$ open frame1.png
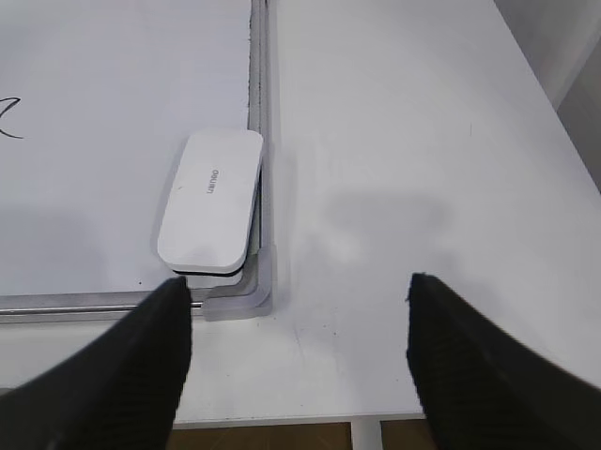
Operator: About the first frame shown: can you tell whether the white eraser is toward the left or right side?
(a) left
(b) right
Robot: a
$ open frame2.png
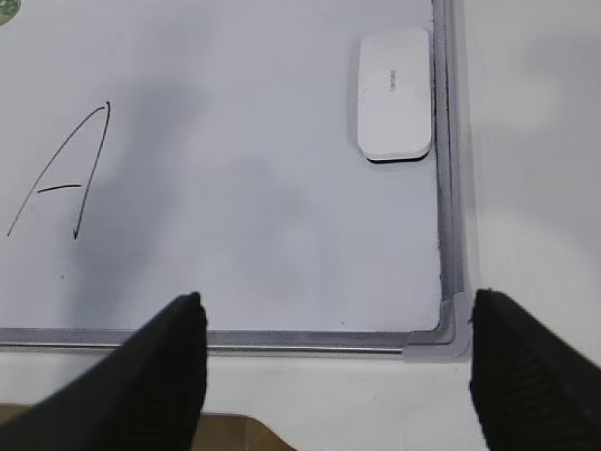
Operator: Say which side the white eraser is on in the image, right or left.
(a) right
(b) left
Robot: a
